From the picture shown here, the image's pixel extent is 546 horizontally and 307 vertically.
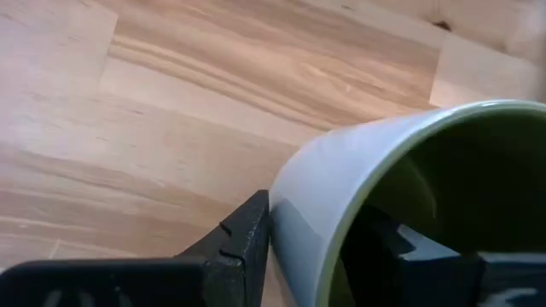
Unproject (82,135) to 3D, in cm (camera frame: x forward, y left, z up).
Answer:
(12.9, 9.3, 0.9)

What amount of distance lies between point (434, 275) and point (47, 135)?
0.523ft

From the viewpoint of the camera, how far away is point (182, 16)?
0.448ft

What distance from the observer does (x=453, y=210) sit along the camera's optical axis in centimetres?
13.1

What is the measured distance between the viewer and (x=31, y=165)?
0.126m

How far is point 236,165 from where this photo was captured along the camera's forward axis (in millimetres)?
139

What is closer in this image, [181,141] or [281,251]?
[281,251]

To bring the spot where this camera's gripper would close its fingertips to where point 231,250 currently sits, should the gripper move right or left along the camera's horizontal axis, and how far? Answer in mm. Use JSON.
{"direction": "left", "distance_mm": 21}

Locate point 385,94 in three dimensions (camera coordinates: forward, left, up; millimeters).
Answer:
(150, -58, 33)

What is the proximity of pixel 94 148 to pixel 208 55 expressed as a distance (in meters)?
0.071

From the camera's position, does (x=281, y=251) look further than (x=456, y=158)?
No

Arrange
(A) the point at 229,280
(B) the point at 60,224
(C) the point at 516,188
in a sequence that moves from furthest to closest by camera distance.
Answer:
(B) the point at 60,224
(C) the point at 516,188
(A) the point at 229,280

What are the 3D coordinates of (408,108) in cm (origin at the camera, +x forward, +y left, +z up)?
(15.2, -7.2, 2.5)

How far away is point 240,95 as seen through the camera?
0.140m

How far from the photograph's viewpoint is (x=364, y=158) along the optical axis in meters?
0.070

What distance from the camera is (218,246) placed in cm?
6.2

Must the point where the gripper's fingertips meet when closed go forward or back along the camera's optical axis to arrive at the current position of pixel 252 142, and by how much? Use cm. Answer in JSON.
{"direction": "forward", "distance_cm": 3.1}

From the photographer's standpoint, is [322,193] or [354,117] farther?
[354,117]

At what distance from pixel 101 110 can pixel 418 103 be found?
0.164 meters

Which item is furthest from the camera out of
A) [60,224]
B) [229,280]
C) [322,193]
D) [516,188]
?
[60,224]

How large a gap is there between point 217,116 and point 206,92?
1.3cm

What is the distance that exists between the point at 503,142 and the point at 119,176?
0.158 m

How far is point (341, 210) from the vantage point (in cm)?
6.5

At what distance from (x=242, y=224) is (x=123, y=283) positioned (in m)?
0.040

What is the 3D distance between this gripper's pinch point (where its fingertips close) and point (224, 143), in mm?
53

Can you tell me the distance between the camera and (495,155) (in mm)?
101

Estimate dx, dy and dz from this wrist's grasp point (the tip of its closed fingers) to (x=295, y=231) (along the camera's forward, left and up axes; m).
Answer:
(-0.028, 0.005, -0.004)
